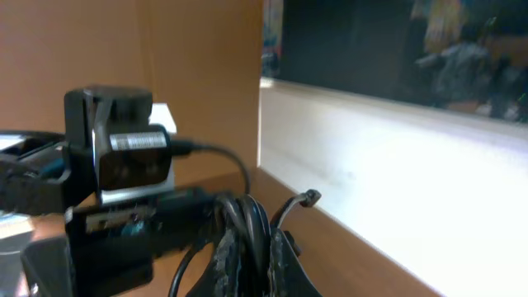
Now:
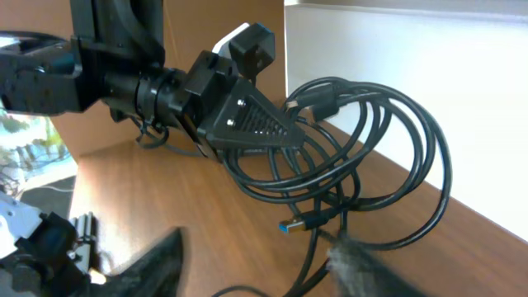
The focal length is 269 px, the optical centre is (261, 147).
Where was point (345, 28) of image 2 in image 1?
[312, 113]
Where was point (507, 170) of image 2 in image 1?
[450, 249]
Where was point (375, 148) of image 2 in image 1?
[340, 221]
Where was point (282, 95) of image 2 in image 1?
[255, 162]
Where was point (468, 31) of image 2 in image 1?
[409, 131]
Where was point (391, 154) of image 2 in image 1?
[354, 228]
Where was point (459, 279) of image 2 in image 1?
out of view
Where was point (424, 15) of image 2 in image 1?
[376, 113]
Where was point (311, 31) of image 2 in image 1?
[283, 111]
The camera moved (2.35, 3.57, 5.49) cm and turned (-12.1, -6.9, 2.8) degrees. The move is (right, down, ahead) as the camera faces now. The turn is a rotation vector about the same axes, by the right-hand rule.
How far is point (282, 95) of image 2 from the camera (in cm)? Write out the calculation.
In image 1: (255, 162)
Lens distortion: small
Corrected for the turn = (255, 162) rotated by (12.1, 6.9, -2.8) degrees = (287, 104)
Shift in y = 104 - 95 = 9 px, too small to triangulate
Depth ≈ 114.4 cm
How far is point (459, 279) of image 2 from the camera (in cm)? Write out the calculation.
In image 1: out of view, so can't triangulate
Depth ≈ 44.6 cm
